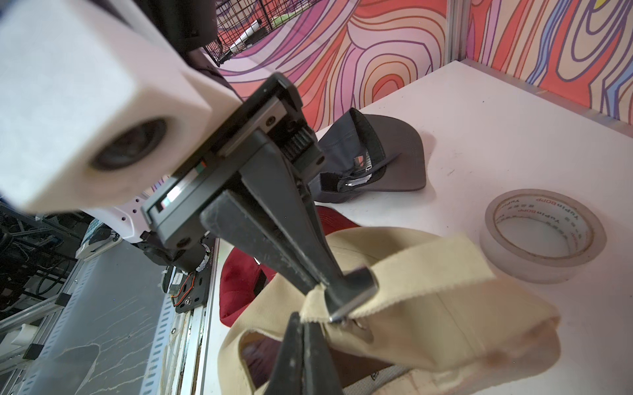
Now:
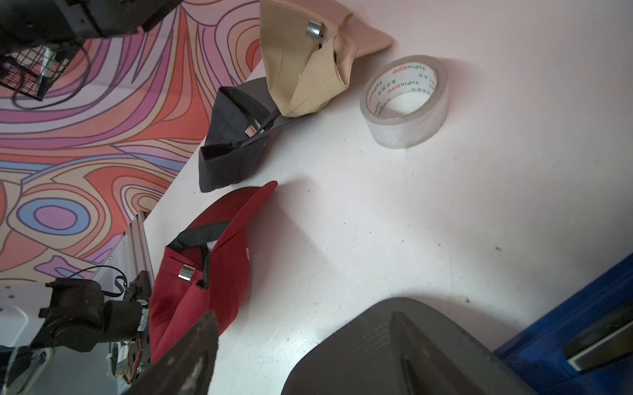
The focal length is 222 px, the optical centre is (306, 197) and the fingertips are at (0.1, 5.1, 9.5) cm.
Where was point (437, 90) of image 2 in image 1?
[585, 252]
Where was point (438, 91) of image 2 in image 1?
[585, 254]
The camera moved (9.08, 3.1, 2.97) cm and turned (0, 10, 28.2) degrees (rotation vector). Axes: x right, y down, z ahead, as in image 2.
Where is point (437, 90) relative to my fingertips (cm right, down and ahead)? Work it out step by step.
Match in image 1: (585, 252)
Lens distortion: small
Without the rotation = (585, 252) rotated by (0, -10, -28.2) degrees = (497, 136)
Disparity in x = 497 - 437 = 60 px
Pixels from centre = 497 - 306 = 191 px
Depth = (focal length · move right - pixels from centre · move ahead) / disparity = (222 · 9.08 - 191 · 2.97) / 60 = (2015.76 - 567.27) / 60 = 1448.49 / 60 = 24.1 cm
Right of the camera ≈ 14.3 cm
Down from the camera ≈ -10.9 cm
From the fingertips = (right, down, depth) - fingertips = (14.3, -10.9, 24.1) - (0.1, 5.1, 9.5) = (14.2, -16.0, 14.6) cm
Would closing now pinch that exact spot? no
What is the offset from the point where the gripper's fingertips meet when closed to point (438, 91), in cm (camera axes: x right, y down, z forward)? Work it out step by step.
Match in image 1: (585, 254)
Lens distortion: small
Without the rotation = (585, 254) rotated by (0, -10, -28.2) degrees = (498, 138)
Disparity in x = 498 - 438 = 60 px
Pixels from centre = 498 - 306 = 192 px
Depth = (focal length · move right - pixels from centre · move ahead) / disparity = (222 · 9.08 - 192 · 2.97) / 60 = (2015.76 - 570.24) / 60 = 1445.52 / 60 = 24.1 cm
Right of the camera ≈ 14.4 cm
Down from the camera ≈ -10.8 cm
From the fingertips = (right, down, depth) - fingertips = (14.4, -10.8, 24.1) - (0.1, 5.1, 9.5) = (14.3, -15.9, 14.6) cm
Would closing now pinch that exact spot? no
